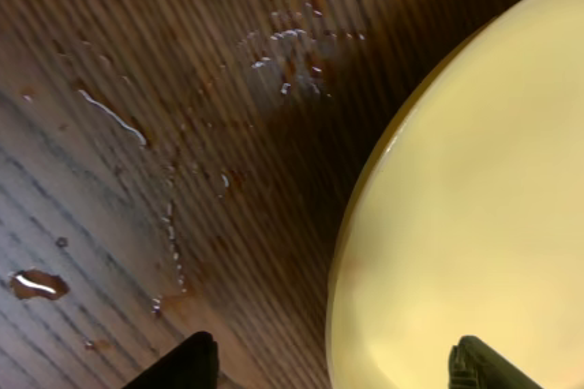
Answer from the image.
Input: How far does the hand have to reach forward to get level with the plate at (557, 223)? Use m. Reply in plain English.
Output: The gripper's remaining advance to be level with the plate at (557, 223) is 0.073 m.
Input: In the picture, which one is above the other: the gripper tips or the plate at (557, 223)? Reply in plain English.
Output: In the picture, the plate at (557, 223) is above the gripper tips.
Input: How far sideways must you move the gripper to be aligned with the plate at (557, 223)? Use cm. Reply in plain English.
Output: The side offset from the fingertips to the plate at (557, 223) works out to 8.3 cm to the right.
